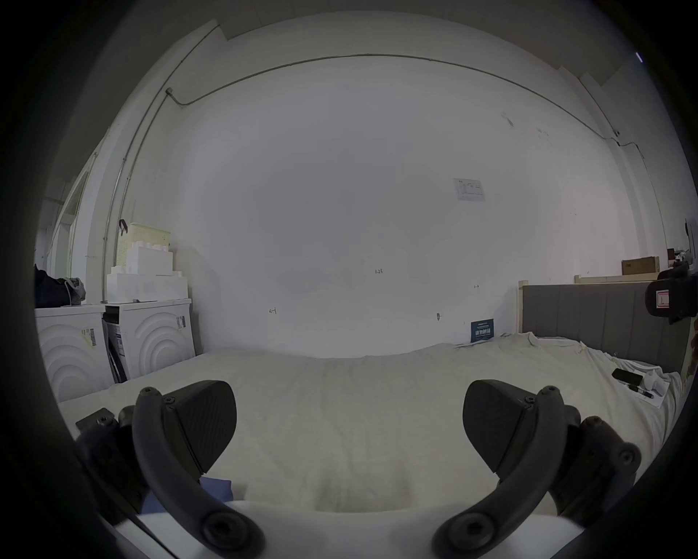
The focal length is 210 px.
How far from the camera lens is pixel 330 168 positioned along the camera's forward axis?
1.212 meters

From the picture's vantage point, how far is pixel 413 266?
1162 millimetres

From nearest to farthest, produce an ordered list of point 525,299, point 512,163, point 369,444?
point 369,444 → point 525,299 → point 512,163

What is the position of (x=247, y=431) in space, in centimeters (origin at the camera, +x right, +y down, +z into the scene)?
(-27.2, 40.2, 40.7)

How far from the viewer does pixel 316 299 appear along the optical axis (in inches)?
46.66

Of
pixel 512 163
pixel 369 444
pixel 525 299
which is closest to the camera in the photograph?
pixel 369 444

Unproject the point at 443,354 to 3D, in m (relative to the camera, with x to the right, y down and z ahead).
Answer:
(0.481, 0.382, 0.948)

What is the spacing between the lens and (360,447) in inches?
14.81

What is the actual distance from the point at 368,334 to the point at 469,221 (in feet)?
3.142

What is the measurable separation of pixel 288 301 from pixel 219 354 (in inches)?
21.69

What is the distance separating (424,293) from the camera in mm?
1152

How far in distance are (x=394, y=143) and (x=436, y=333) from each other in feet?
4.168

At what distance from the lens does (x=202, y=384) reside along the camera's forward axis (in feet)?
0.206

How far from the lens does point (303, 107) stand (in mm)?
1248

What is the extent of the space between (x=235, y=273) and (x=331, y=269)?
643 mm

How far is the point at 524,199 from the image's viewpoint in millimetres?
1122

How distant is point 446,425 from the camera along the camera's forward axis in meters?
0.410

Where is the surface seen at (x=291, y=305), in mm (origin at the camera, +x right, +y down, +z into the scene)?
(-351, 151, 1194)

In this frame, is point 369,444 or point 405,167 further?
point 405,167

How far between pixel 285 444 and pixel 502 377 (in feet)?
2.433

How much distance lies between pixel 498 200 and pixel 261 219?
1640mm

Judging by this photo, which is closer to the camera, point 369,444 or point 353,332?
point 369,444
